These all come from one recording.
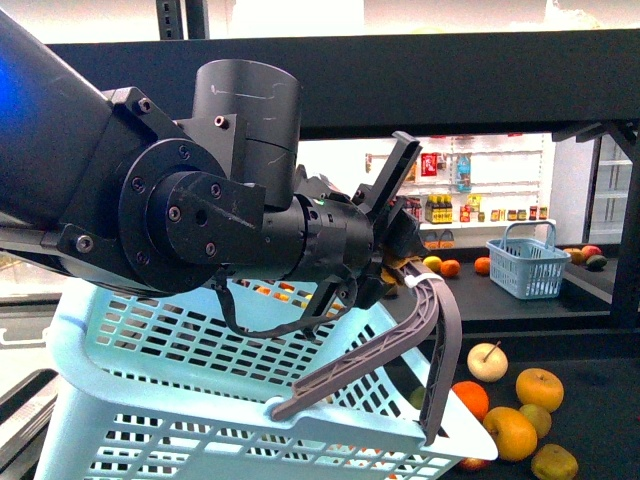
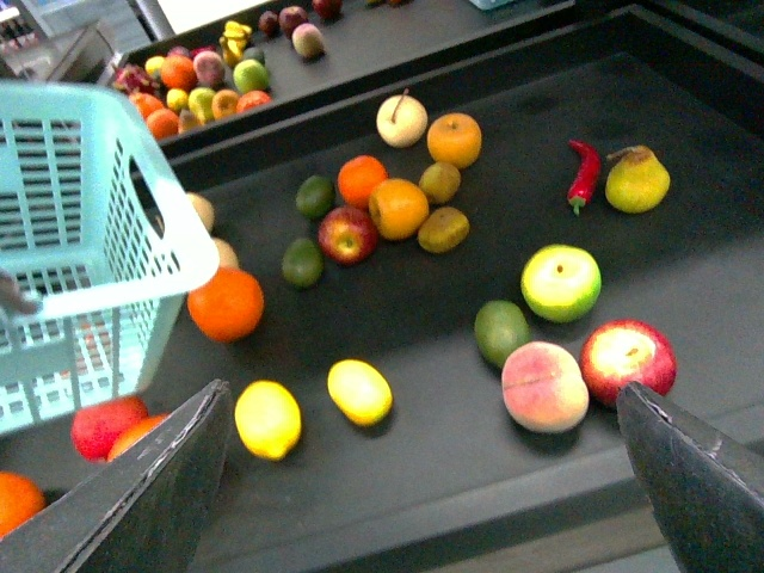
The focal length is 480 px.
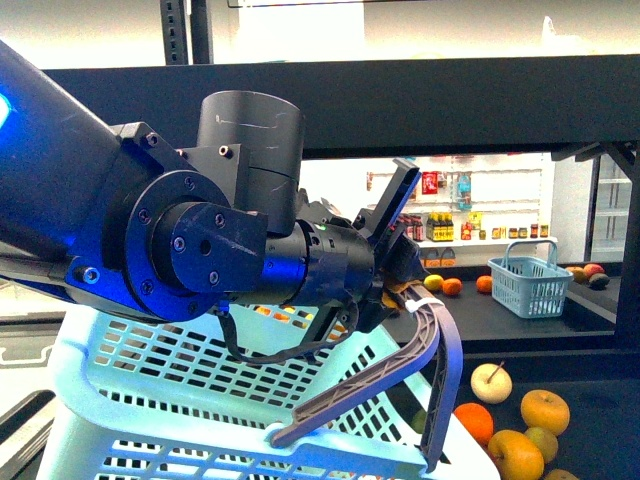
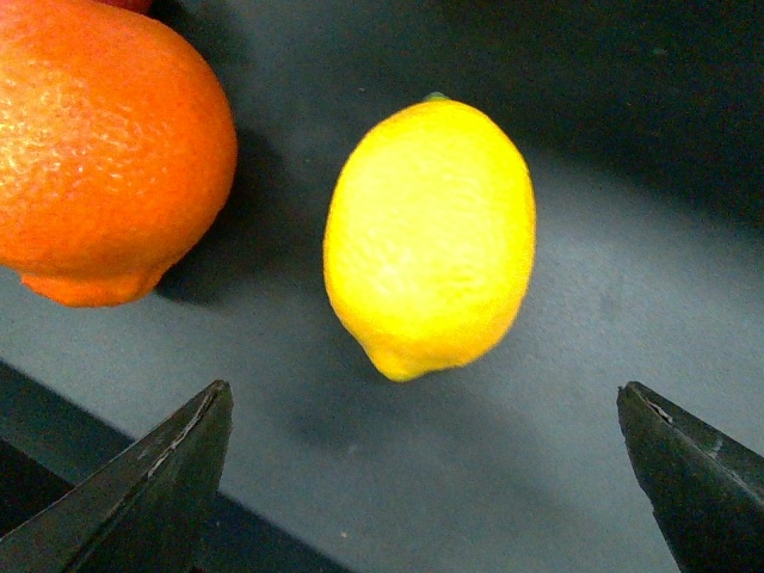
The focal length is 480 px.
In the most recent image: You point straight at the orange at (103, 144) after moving 7.5cm left and 4.4cm up.
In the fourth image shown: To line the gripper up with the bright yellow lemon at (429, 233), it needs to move 0.3cm right.
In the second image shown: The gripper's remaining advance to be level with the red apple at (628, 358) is 25.7cm.
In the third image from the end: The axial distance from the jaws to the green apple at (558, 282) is 35.6cm.
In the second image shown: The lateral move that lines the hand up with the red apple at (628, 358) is 20.8cm right.
